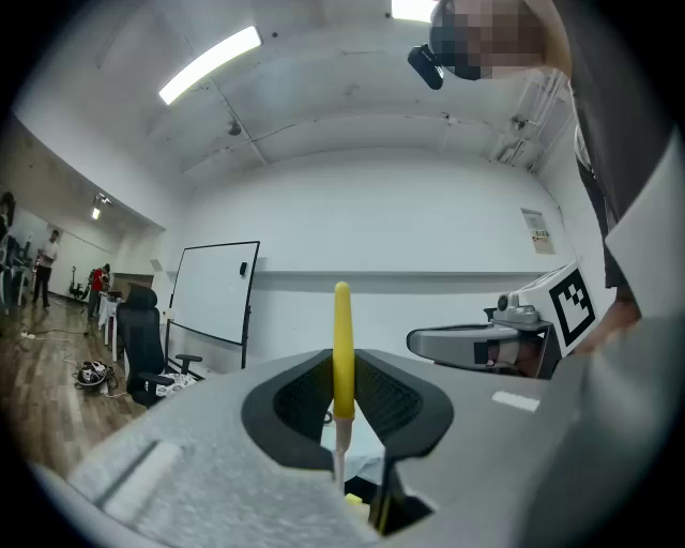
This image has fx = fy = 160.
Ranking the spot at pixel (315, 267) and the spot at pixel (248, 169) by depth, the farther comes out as the spot at pixel (248, 169).
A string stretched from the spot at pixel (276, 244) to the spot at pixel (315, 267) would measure 0.50 m.
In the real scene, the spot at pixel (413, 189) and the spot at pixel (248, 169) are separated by 2.42 m, point to point.
